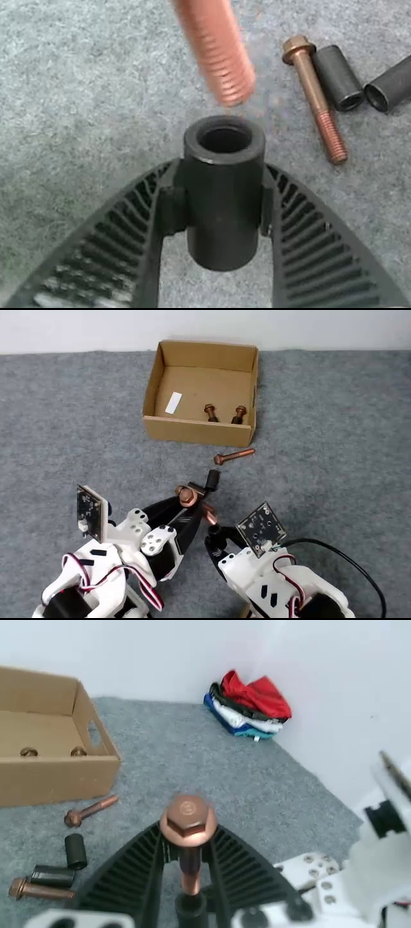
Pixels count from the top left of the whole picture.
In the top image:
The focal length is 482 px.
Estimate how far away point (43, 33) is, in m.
0.295
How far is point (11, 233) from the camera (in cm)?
23.6
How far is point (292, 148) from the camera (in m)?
0.253
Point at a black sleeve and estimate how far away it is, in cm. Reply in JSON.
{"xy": [223, 191], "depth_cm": 11.3}
